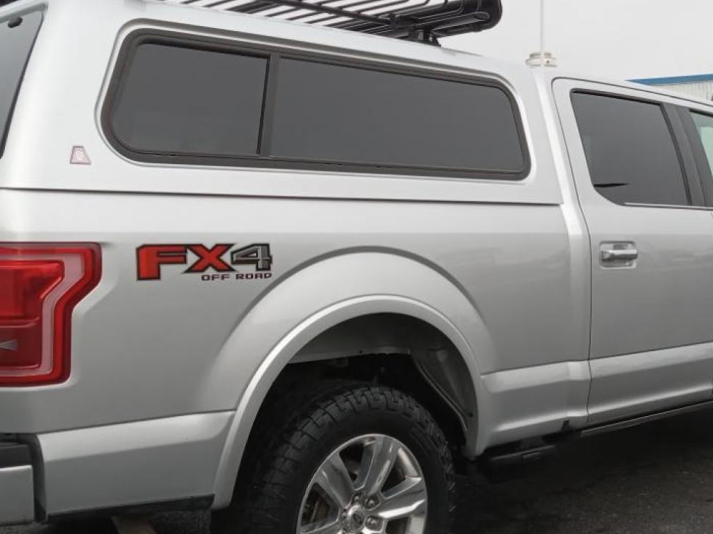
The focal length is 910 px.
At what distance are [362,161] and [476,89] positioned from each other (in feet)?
2.37

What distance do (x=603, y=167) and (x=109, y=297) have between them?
227cm

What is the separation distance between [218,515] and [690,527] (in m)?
2.28

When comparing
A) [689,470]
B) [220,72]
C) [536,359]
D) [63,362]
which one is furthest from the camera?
[689,470]

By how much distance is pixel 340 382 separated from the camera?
9.57ft

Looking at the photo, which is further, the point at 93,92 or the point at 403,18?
the point at 403,18

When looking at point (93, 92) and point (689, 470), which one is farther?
point (689, 470)

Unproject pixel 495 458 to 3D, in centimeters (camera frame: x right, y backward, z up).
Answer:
(52, -339, -72)

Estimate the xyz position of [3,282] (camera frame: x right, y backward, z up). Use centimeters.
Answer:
(-86, -225, -4)

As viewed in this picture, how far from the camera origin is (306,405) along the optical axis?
2757 mm

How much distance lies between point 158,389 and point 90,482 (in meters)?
0.29

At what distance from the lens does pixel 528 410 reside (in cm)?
342

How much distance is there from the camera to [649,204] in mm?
3914

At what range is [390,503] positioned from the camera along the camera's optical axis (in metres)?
2.94

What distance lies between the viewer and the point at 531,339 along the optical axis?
3374 mm

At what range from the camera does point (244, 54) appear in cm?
281

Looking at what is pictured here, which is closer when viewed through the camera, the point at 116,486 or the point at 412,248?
the point at 116,486

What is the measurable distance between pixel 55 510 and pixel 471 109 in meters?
2.04

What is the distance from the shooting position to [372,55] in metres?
3.16

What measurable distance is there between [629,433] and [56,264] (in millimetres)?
4317

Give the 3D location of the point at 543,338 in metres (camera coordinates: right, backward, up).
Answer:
(0.71, -3.41, -0.27)

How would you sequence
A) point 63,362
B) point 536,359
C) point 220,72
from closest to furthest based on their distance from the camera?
point 63,362
point 220,72
point 536,359

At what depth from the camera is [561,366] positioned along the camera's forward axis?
3.50m
